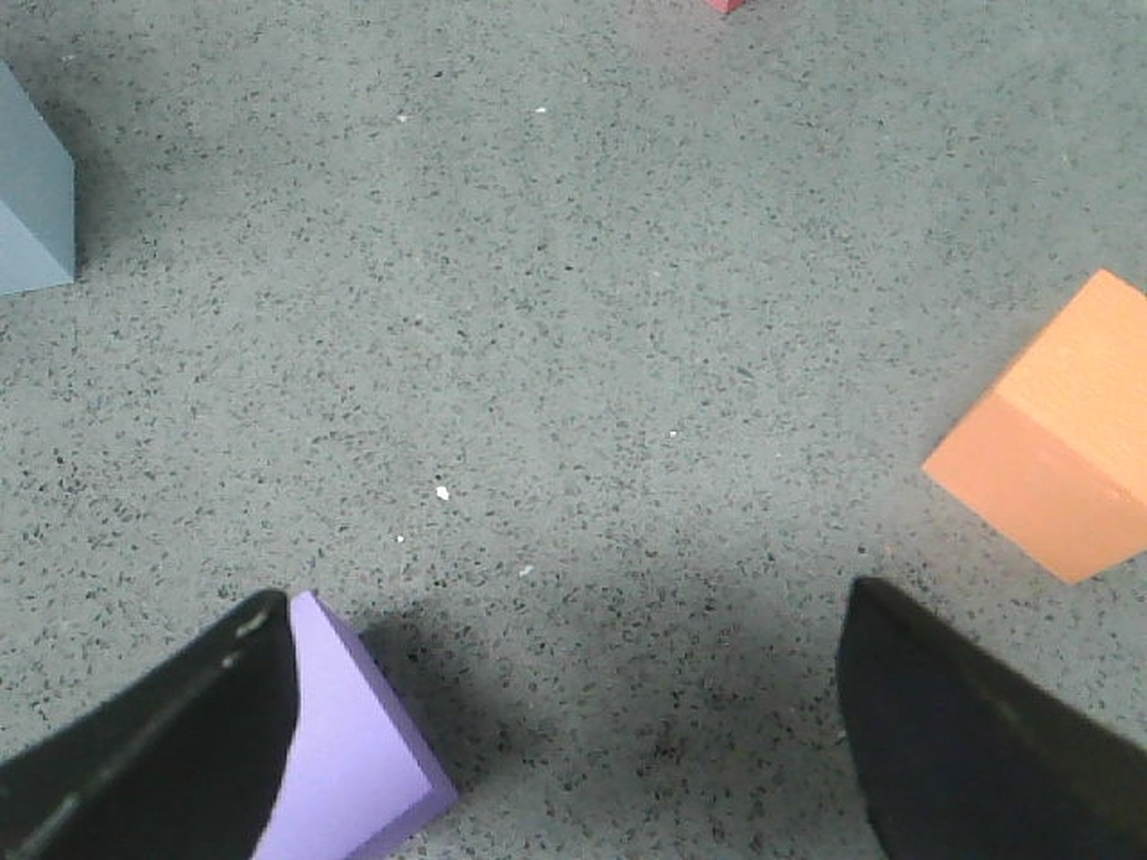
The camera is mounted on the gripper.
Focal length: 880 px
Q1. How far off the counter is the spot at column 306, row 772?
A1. About 6.0 centimetres

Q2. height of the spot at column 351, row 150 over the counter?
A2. About 0.0 centimetres

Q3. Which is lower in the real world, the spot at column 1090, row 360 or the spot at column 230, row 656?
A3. The spot at column 1090, row 360

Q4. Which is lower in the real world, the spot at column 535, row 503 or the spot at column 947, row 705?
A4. The spot at column 535, row 503

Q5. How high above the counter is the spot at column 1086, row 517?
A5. About 3.8 centimetres

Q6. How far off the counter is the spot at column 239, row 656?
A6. About 19.9 centimetres

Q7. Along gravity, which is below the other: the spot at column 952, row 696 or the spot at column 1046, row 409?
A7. The spot at column 1046, row 409

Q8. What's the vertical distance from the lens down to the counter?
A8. About 28.8 centimetres

